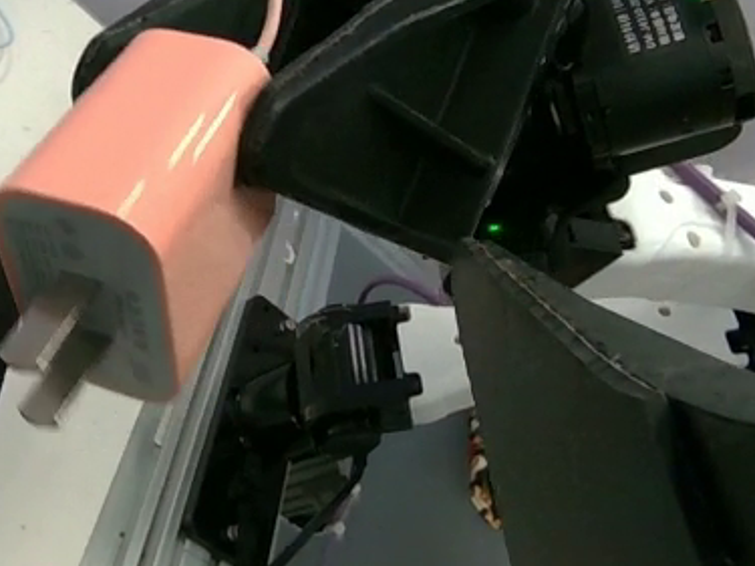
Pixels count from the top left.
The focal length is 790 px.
Poking the plug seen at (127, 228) so it moves toward the image's vertical centre line: left or right side?
Left
Would the NumPy slice img[:, img.shape[1] // 2:] include the plug?
No
